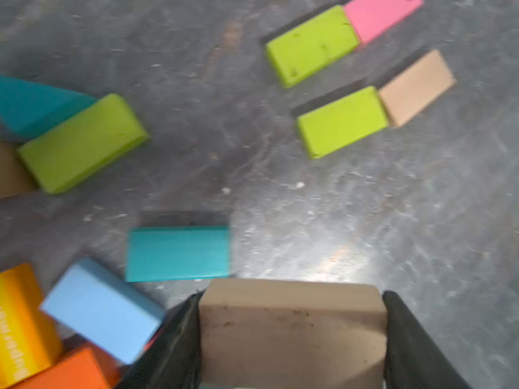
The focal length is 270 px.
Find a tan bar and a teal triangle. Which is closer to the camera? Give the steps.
Tan bar: pixel (417, 87), depth ≈ 20.0 cm
Teal triangle: pixel (24, 103), depth ≈ 14.2 cm
Depths: 14.2 < 20.0
Closer to the camera: teal triangle
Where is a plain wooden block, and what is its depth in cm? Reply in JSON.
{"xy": [292, 338], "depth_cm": 8.1}
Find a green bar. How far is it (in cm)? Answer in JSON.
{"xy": [311, 45], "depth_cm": 18.6}
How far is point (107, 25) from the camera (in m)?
0.177
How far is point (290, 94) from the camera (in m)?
0.198
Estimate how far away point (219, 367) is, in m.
0.085
